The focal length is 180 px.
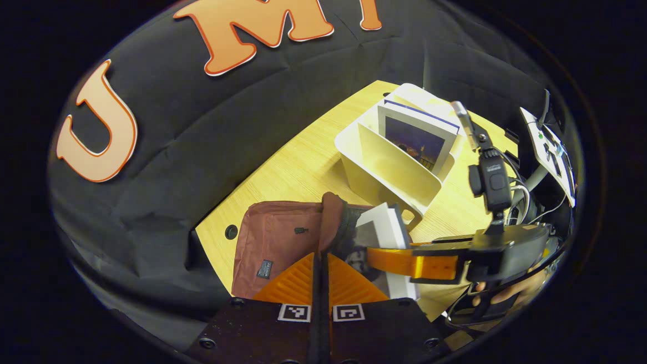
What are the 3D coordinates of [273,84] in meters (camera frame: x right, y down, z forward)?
(-0.121, -0.281, 0.373)

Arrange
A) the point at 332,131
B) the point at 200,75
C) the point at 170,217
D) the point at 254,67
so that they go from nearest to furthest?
the point at 200,75 < the point at 254,67 < the point at 170,217 < the point at 332,131

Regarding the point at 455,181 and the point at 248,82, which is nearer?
the point at 248,82

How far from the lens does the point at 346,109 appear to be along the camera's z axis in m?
0.660

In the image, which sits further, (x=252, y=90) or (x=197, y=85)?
(x=252, y=90)

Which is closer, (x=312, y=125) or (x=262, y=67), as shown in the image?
(x=262, y=67)

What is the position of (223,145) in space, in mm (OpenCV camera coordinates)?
(-253, -107, 393)

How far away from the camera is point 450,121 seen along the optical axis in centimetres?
35.1

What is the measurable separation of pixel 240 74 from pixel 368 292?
17.53 inches

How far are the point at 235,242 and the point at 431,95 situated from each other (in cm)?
74.8

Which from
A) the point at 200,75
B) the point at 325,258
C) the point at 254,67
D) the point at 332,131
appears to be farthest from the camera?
the point at 332,131

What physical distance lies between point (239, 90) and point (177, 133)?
17.7 centimetres

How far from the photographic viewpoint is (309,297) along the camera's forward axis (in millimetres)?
76

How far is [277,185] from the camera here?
537 millimetres

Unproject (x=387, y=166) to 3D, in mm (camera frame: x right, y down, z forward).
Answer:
(156, -44, 410)

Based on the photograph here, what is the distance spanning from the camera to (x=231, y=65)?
0.254 meters

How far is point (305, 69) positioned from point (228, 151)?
13.25 inches

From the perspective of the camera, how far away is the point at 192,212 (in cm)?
44.7

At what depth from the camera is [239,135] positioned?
1.354 ft

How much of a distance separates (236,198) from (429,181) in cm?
55.5

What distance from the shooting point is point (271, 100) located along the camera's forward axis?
1.332ft

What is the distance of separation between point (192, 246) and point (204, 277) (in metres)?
0.134

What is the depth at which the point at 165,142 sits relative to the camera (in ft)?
0.855
